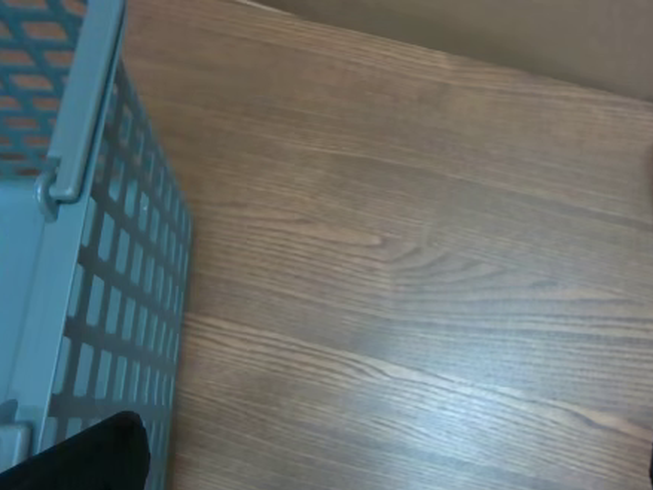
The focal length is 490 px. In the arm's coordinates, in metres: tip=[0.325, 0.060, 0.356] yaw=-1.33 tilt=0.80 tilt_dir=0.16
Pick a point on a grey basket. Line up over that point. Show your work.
Grey basket: pixel (54, 222)
Spot straight below the gripper: (355, 438)
Offset right in the picture ~ -0.138 m
Offset up in the picture ~ 0.087 m
Picture right, in the arm's axes = (cos(yaw), sin(yaw)) = (cos(-1.33), sin(-1.33)) = (0.238, -0.971)
Picture up, in the arm's axes = (-sin(yaw), cos(yaw)) = (0.971, 0.238)
Move = offset right * picture right + offset up * picture up = -0.138 * (0.238, -0.971) + 0.087 * (0.971, 0.238) = (0.052, 0.155) m
New position = tip + move = (0.325, 0.060) + (0.052, 0.155) = (0.377, 0.215) m
Length of the move = sqrt(0.052**2 + 0.155**2) = 0.163 m
Lined up already (within 0.02 m)? 0.163 >= 0.02, so no
